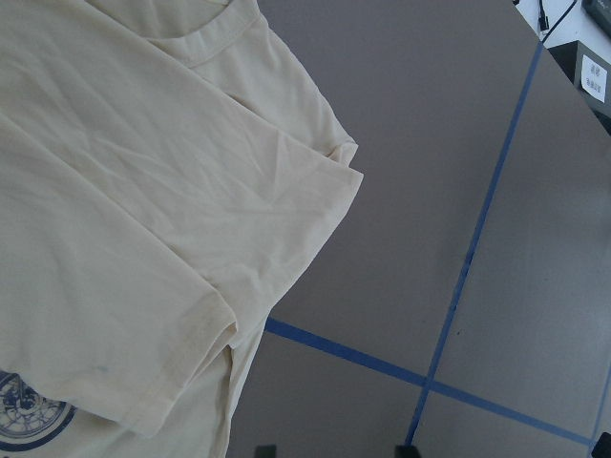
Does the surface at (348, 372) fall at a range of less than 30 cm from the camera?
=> no
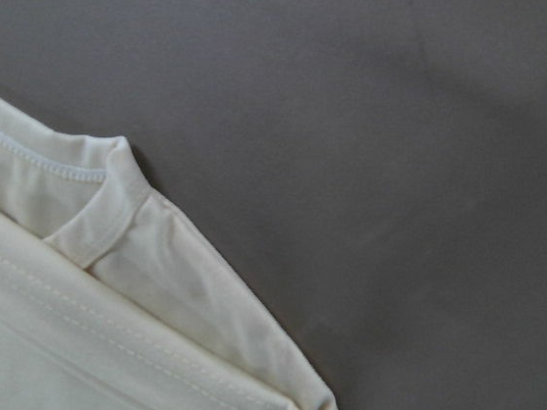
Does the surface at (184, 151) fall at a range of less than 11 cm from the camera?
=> no
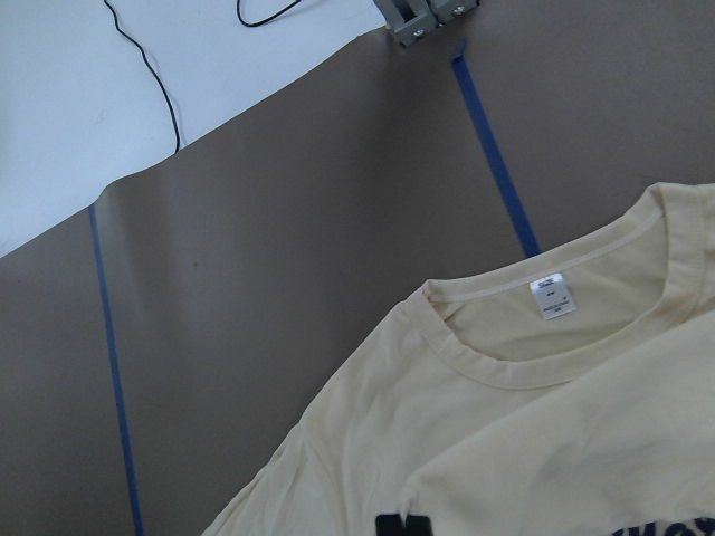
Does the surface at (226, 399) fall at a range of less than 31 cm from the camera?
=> no
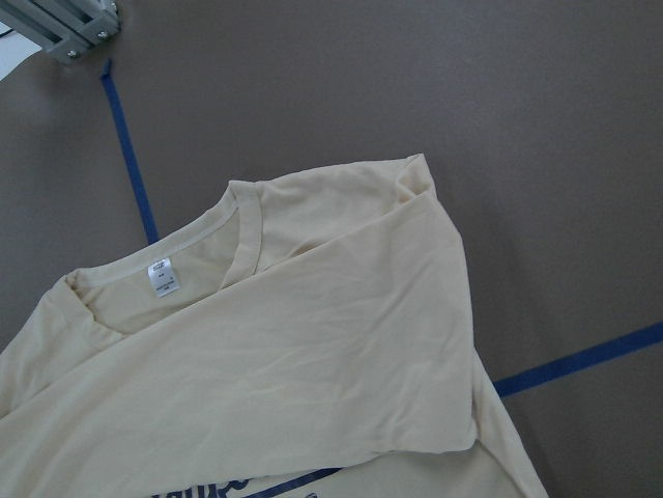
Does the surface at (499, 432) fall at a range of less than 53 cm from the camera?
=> yes
